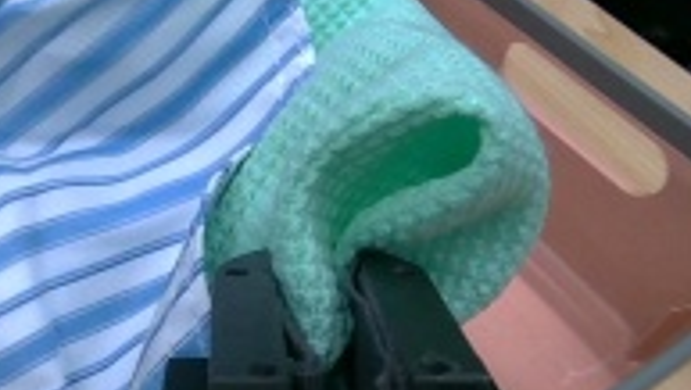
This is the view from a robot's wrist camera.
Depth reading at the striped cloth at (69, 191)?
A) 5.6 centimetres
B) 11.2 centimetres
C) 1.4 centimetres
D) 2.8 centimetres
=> B
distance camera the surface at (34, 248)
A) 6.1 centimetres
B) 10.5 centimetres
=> B
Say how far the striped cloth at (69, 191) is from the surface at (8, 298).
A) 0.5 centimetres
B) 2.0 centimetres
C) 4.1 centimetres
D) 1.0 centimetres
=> B
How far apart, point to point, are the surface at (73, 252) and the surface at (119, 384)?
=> 2.0 centimetres
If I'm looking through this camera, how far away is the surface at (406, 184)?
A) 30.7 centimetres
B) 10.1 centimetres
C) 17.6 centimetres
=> B
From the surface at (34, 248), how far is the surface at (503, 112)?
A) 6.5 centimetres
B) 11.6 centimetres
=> A
